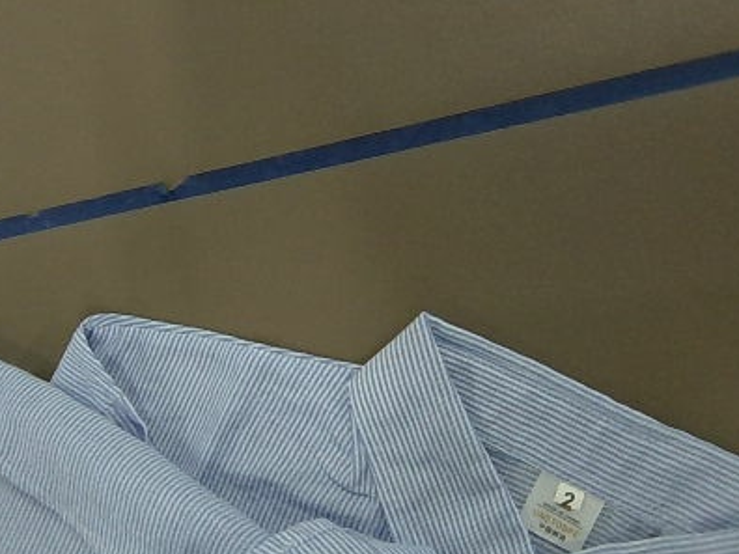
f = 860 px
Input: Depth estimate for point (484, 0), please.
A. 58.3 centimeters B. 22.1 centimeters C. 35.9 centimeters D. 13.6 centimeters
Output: C
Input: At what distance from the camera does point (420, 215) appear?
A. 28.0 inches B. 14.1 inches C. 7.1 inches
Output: B
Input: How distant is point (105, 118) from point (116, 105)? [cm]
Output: 0.8 centimeters
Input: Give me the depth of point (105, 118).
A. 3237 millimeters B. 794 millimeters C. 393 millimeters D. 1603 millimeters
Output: C
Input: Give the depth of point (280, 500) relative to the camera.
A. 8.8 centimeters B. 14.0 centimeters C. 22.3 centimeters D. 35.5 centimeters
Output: D
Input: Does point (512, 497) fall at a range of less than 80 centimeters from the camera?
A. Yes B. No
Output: A
